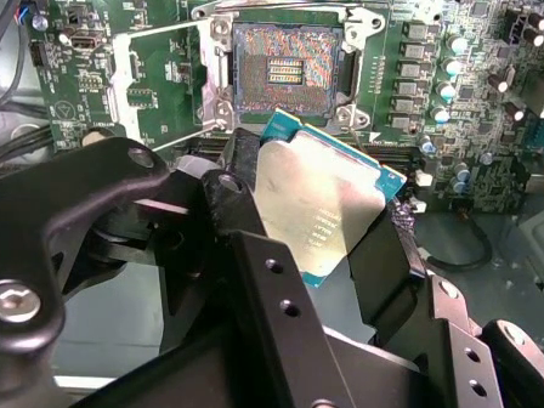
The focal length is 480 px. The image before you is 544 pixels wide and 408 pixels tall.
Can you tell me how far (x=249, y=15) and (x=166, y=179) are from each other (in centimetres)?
17.6

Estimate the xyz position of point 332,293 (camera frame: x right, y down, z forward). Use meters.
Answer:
(0.033, 0.049, 0.261)

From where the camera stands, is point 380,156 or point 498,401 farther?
point 380,156

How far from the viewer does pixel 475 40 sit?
0.261 metres

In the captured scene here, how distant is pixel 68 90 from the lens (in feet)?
0.937

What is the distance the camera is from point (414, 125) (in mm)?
289

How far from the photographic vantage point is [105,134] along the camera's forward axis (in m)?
0.298

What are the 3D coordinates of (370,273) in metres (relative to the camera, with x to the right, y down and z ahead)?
(0.029, 0.020, 0.139)

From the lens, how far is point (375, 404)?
0.252 ft

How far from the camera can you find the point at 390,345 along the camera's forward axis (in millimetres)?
114

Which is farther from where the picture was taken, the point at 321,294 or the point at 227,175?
the point at 321,294

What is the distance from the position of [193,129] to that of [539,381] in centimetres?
24.0

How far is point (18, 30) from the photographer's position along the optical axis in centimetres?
28.1

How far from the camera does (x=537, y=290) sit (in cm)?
24.4

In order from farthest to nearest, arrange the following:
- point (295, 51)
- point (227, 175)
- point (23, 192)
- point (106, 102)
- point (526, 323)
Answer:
point (106, 102) > point (295, 51) > point (526, 323) > point (227, 175) > point (23, 192)

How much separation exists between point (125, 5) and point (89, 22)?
0.073ft

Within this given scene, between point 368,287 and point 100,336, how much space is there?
0.658 feet

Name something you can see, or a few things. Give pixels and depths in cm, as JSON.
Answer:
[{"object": "cpu cover", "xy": [168, 75], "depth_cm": 27.9}]
